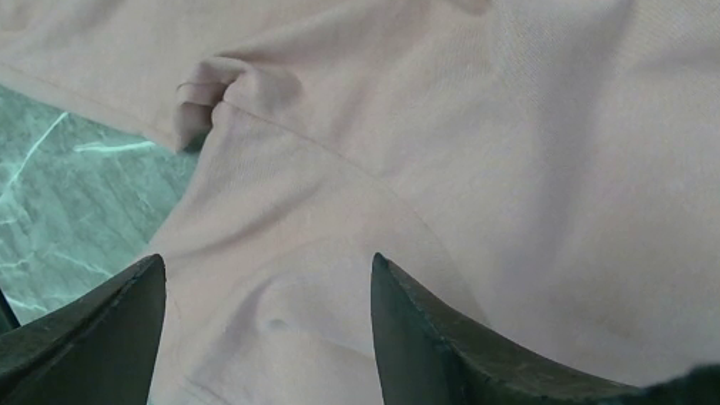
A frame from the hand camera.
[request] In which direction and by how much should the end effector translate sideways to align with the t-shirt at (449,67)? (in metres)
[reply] 0.061 metres to the right
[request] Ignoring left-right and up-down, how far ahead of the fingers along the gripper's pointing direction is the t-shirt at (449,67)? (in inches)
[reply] 3.0 inches
